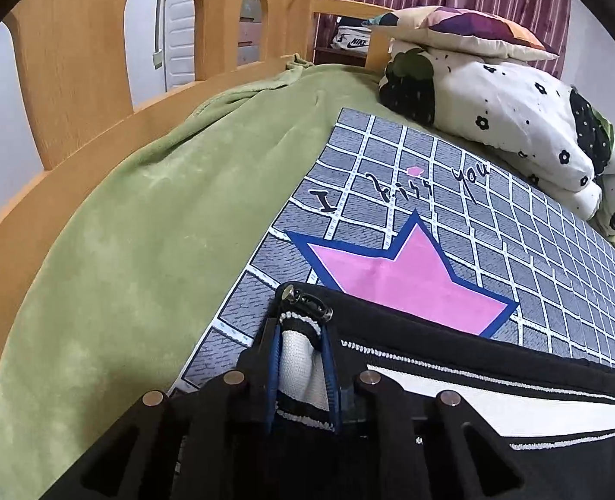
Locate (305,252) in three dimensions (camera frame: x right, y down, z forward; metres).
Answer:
(-0.001, 0.002, 0.177)

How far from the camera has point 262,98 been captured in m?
0.380

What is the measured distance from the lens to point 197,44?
0.853ft

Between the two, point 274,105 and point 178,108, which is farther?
point 274,105

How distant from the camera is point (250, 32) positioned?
1.284ft

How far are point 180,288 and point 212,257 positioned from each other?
30 millimetres

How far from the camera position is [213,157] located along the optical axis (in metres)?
0.243

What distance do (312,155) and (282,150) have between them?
0.032 metres

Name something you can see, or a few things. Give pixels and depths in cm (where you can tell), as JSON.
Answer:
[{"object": "pillow", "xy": [476, 29]}, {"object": "grey grid mat", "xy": [454, 200], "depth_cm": 25.5}, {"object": "wooden bed rail", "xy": [66, 67]}, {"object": "pants", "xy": [476, 396], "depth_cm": 11.1}, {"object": "fuzzy green blanket", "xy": [122, 227], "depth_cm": 16.6}]

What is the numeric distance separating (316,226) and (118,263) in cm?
14.5

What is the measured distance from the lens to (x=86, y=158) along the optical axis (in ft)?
0.518

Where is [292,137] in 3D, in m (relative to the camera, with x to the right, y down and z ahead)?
(-0.016, -0.129, 0.286)

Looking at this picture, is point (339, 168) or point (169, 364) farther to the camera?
point (339, 168)

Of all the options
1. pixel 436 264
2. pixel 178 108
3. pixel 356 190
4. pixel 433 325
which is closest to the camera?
pixel 433 325

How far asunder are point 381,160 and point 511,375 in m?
0.247

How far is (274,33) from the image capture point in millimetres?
464

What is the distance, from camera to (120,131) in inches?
7.49

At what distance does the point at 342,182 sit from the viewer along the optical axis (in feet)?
0.785
